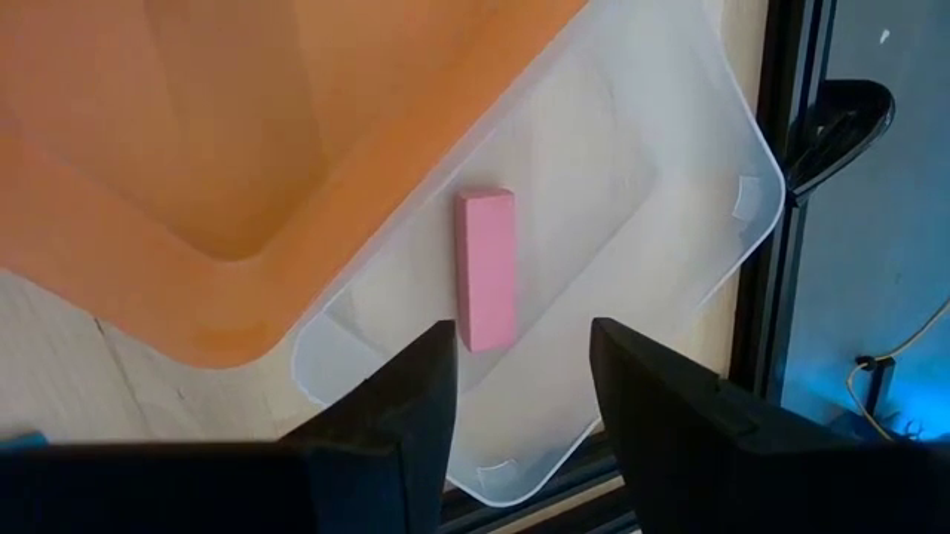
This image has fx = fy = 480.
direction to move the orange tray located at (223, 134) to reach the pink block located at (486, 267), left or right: right
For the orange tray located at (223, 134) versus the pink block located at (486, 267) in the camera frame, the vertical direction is up.
